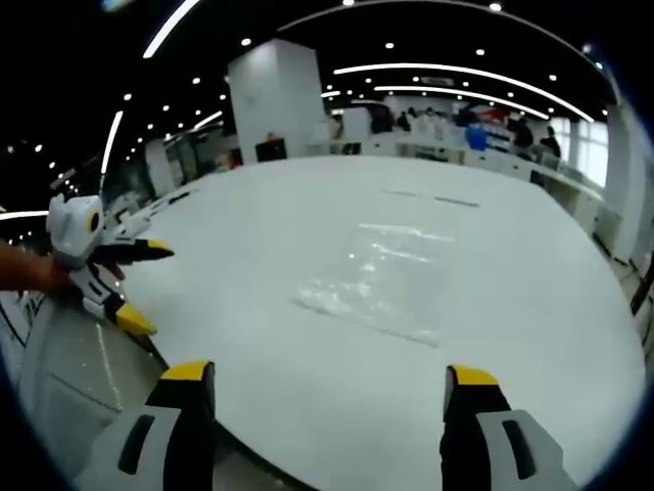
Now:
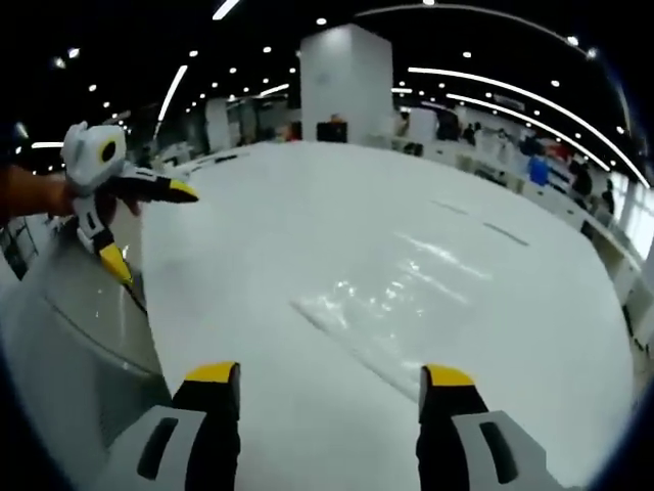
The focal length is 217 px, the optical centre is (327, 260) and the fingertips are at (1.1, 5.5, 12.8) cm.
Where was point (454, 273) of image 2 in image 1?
[421, 246]
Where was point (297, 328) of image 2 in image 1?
[305, 318]
